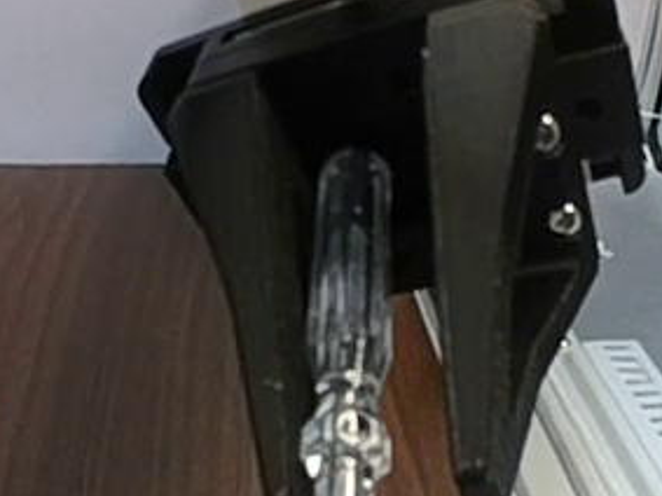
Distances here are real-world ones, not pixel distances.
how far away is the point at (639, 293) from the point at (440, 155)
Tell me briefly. Close to 0.437 m.
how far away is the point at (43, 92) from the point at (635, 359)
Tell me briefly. Close to 0.534 m.
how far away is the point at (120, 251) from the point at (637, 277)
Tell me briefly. Close to 0.358 m.
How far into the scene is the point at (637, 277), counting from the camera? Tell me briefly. Looks like 0.527 m.
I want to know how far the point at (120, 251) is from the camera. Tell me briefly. Roughly 0.516 m.
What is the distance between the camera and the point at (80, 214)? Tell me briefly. Approximately 0.563 m.
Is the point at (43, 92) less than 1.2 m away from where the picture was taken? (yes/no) Yes
